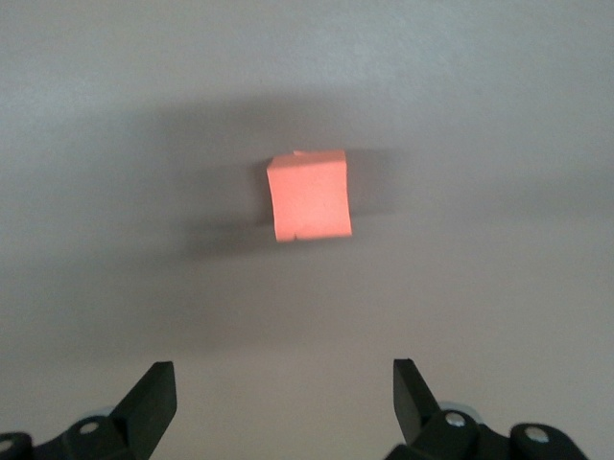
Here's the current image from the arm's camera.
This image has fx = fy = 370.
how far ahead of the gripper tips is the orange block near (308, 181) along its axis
14cm
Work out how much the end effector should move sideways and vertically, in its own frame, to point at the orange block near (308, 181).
right 1cm and up 8cm
